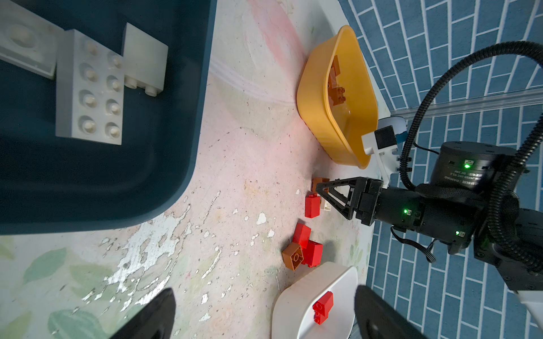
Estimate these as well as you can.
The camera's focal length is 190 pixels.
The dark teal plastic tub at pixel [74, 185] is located 165 mm from the end effector's fingertips.
